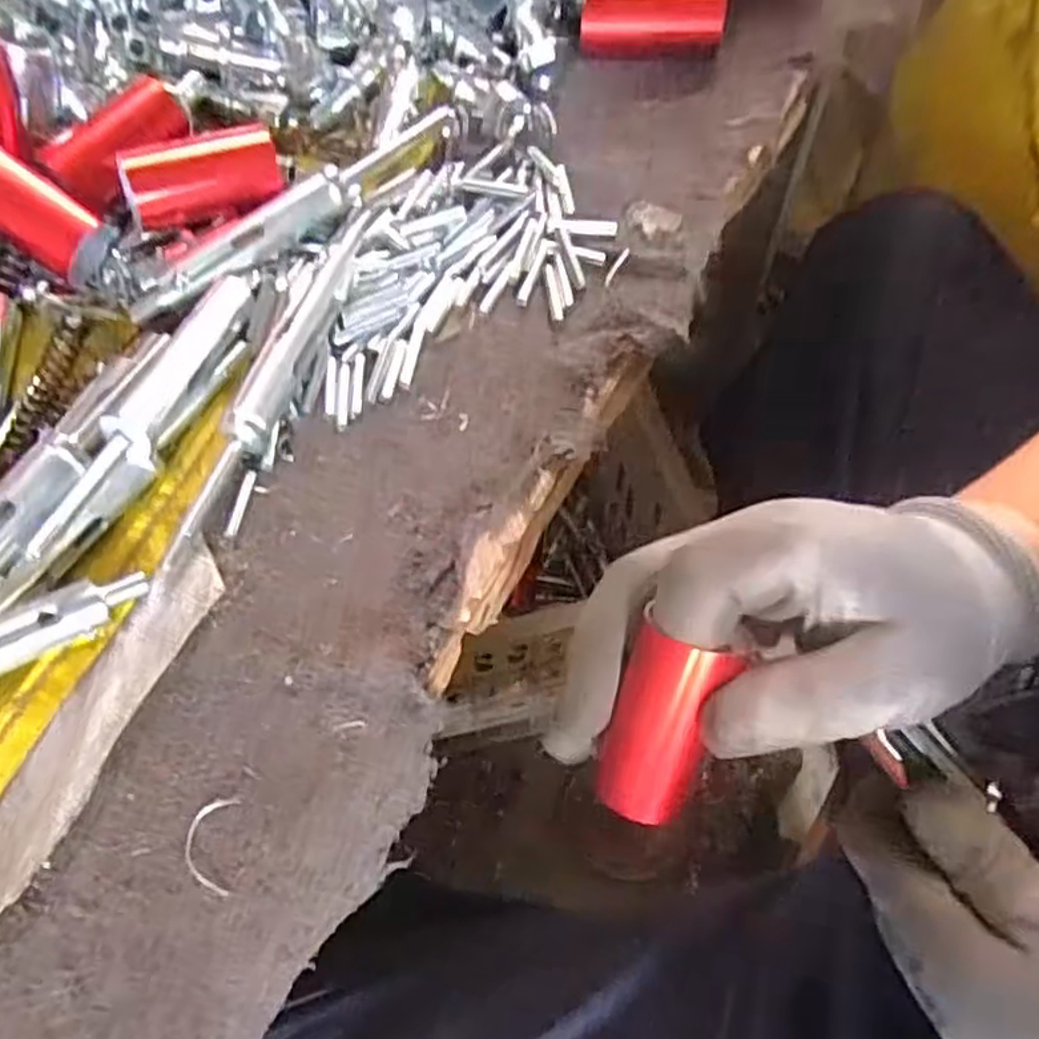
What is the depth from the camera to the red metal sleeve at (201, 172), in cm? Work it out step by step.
Opposite edges: (125, 202), (279, 159)
Real span across the line of sight ≈ 6.6 cm
Span in pixels = √((279 − 125)² + (202 − 159)²) = 160 px
Focal length ≈ 820 px
Distance from the camera = focal length × real span ÷ span in pixels = 820 × 6.6 ÷ 160 = 33.8 cm
